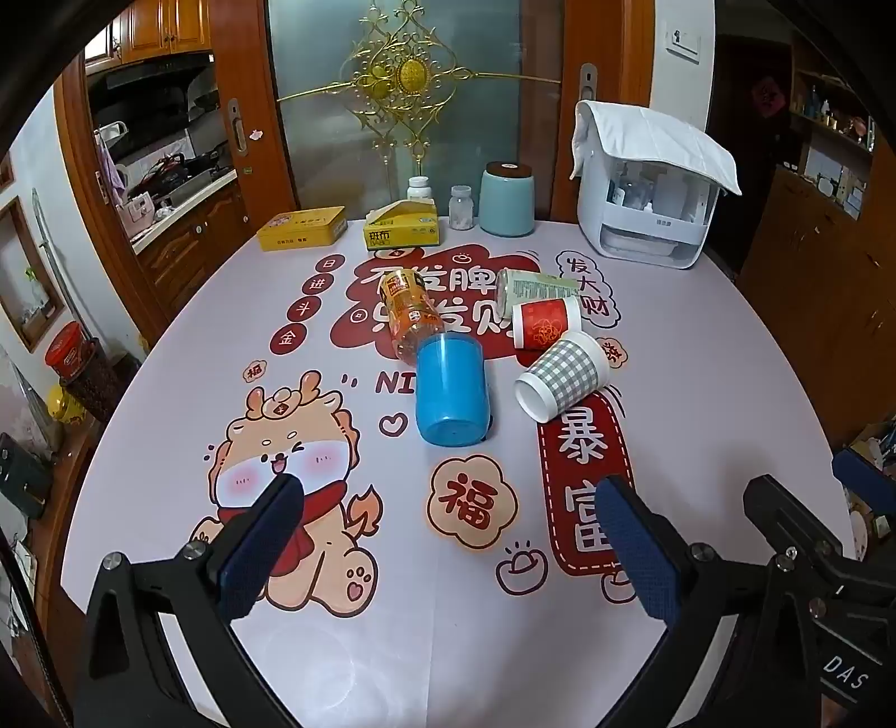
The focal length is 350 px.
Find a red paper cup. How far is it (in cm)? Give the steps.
Location: (539, 322)
Edge pixels: (512, 329), (581, 320)
Apparent span = sqrt((581 - 512)**2 + (329 - 320)**2) = 70 px
Actual span ~ 7.9 cm
Depth = focal length * actual span / apparent span = 350 * 7.9 / 70 = 39.5 cm
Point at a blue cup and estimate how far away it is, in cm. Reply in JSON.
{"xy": [452, 395], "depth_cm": 30.6}
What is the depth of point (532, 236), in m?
0.625
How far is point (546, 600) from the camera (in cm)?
23.1
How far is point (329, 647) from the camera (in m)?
0.205
